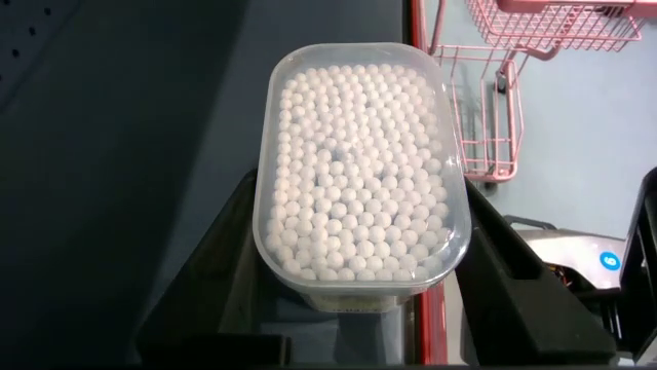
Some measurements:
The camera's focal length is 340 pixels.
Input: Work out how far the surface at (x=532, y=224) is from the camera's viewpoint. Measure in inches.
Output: 42.7 in
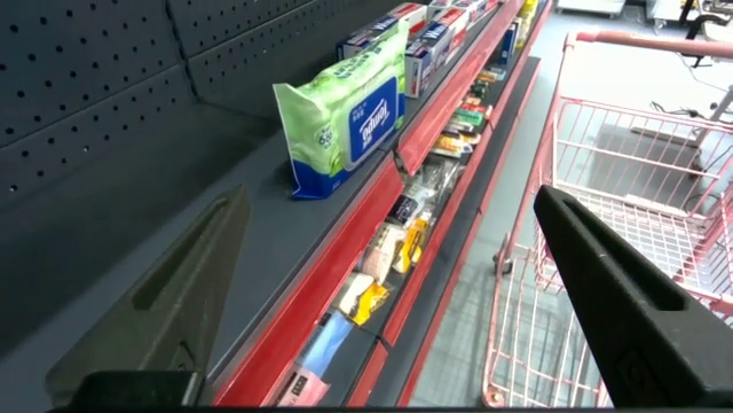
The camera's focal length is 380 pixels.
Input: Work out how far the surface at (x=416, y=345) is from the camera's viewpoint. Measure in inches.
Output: 44.0 in
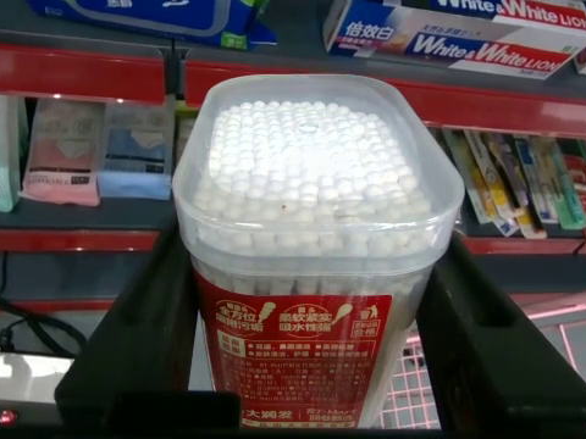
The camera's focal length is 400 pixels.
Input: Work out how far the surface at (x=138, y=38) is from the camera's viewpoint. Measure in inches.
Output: 11.9 in
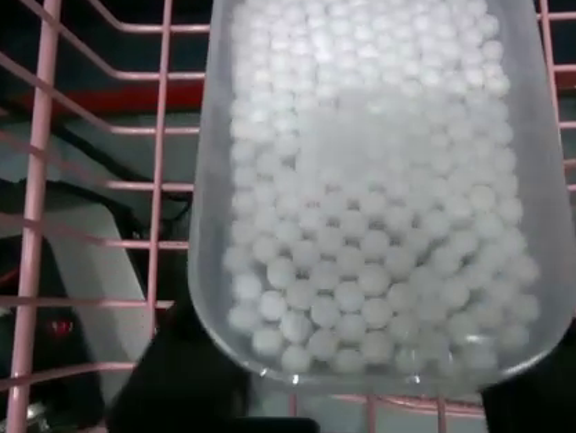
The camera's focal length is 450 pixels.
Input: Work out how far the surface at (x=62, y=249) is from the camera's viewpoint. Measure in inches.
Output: 24.8 in
